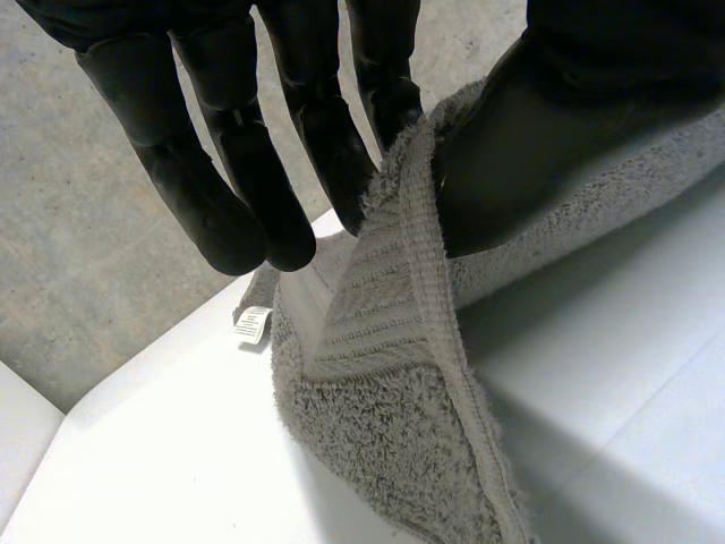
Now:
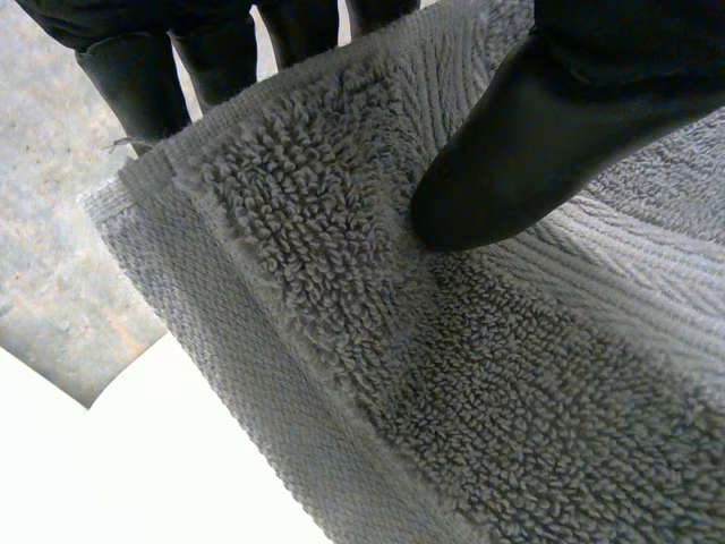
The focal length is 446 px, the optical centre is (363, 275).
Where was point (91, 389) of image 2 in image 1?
[70, 397]
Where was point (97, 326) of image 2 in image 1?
[81, 339]
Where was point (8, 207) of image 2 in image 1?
[10, 229]
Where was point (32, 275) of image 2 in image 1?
[26, 290]
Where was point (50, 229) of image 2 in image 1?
[46, 249]
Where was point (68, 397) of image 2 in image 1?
[48, 402]
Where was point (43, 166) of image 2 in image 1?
[45, 194]
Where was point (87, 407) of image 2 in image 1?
[65, 413]
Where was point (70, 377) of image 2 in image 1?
[52, 385]
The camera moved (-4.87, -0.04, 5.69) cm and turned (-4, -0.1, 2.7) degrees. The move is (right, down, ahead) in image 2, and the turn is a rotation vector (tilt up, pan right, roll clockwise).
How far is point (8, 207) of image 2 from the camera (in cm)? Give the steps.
In image 1: (10, 229)
Lens distortion: small
Without the rotation = (10, 229) rotated by (4, 0.1, -2.7) degrees = (6, 214)
Disparity in y = 214 − 207 = 7 px, too small to triangulate
Depth ≈ 46.0 cm
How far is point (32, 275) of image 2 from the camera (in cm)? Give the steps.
In image 1: (26, 290)
Lens distortion: small
Without the rotation = (26, 290) rotated by (4, 0.1, -2.7) degrees = (28, 275)
Disparity in x = 28 − 32 = -4 px, too small to triangulate
Depth ≈ 48.3 cm
